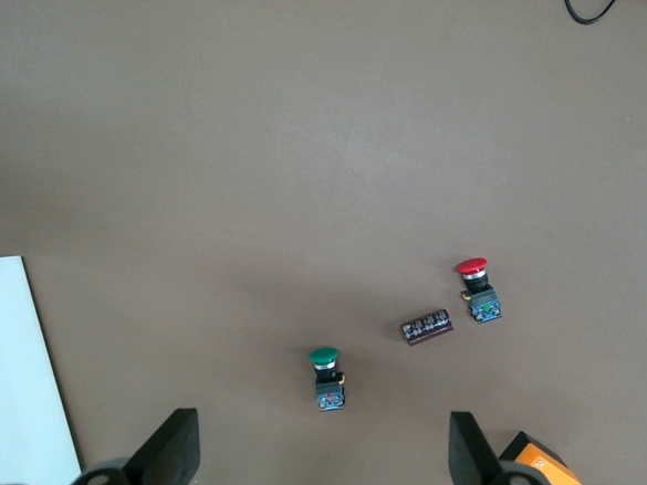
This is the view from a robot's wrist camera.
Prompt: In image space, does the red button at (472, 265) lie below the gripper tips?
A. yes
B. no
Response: B. no

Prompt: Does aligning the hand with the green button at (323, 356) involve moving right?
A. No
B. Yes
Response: A. No

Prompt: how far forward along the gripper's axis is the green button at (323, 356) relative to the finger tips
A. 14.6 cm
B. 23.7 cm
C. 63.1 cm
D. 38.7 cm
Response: D. 38.7 cm

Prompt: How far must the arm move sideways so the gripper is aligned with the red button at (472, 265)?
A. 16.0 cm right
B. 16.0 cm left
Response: A. 16.0 cm right

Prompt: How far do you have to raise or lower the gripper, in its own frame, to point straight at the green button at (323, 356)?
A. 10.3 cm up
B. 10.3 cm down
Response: B. 10.3 cm down

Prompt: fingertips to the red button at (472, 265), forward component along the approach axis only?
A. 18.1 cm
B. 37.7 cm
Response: B. 37.7 cm

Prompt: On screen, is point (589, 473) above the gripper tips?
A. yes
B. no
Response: B. no

